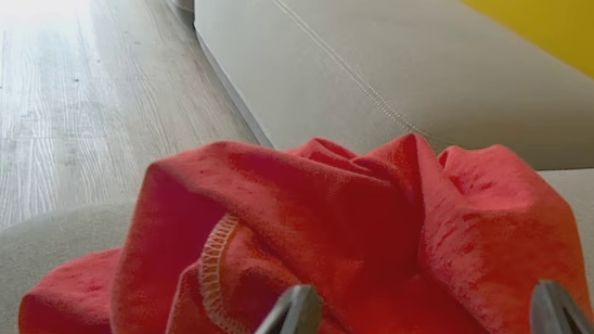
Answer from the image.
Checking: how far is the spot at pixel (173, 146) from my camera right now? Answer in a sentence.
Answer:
The depth is 1.196 meters.
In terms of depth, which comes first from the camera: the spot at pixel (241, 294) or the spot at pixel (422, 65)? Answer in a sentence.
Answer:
I'd say the spot at pixel (241, 294).
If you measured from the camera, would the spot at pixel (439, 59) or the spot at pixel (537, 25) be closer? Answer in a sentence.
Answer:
The nearer one is the spot at pixel (439, 59).
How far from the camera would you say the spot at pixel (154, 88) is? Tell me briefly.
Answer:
Roughly 1.431 meters.
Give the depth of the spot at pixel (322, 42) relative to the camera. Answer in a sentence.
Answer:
It's roughly 0.873 meters from the lens.
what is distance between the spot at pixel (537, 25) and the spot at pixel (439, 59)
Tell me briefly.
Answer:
About 0.441 meters apart.
